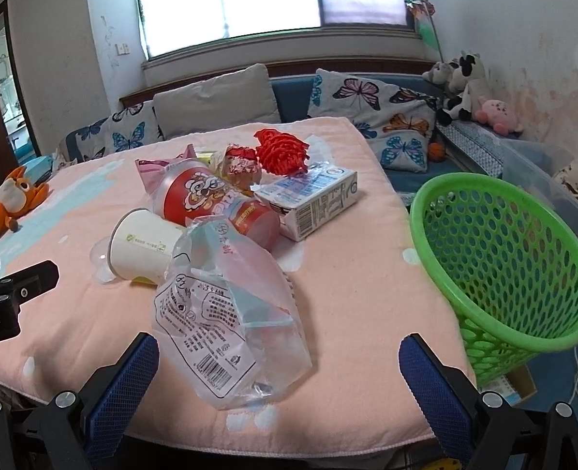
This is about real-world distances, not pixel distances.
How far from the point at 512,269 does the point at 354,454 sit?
0.391 m

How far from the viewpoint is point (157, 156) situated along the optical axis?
637 mm

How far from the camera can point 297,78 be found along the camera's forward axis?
1.296m

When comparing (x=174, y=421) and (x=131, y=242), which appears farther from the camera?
(x=131, y=242)

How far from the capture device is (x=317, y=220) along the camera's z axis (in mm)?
314

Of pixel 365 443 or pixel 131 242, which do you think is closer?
pixel 365 443

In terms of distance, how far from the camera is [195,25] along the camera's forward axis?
1.757 meters

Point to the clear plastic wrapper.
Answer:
(223, 317)

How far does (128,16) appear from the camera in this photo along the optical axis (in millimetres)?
1512

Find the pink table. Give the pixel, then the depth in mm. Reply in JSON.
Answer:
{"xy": [348, 307], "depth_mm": 228}

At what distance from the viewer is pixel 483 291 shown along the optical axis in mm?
431

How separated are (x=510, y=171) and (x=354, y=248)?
2.470ft

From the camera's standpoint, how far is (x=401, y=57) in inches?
63.02

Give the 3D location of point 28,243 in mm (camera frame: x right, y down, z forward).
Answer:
(-480, 8, 394)

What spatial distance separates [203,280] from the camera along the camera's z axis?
198mm

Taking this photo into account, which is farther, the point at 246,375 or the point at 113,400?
the point at 246,375

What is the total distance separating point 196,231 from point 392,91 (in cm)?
130.6

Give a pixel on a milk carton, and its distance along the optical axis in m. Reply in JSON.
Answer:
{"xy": [316, 203], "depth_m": 0.301}

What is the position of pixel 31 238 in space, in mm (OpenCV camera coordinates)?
(-484, -1, 407)

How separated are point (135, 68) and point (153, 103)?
82.7 centimetres
